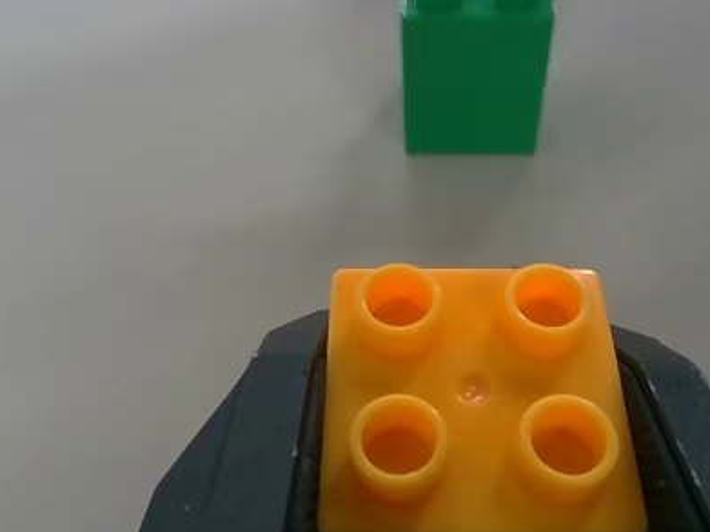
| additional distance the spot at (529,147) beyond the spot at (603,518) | 9.8 cm |
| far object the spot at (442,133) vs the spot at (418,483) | The spot at (442,133) |
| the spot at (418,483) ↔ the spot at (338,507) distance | 0.9 cm |
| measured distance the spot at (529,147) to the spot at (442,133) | 2.1 cm |
